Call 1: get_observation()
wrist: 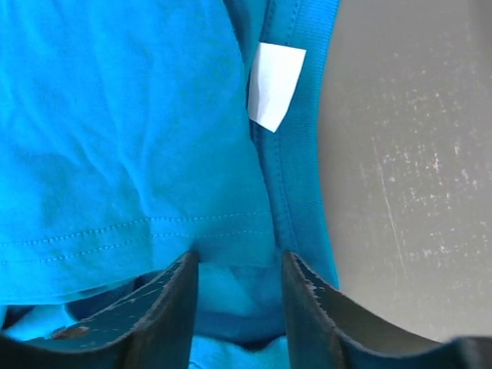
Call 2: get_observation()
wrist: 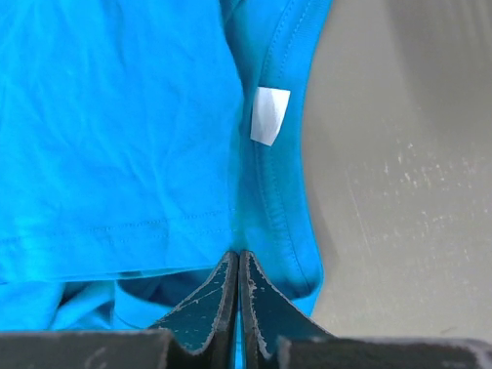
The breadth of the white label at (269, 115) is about 1.6cm.
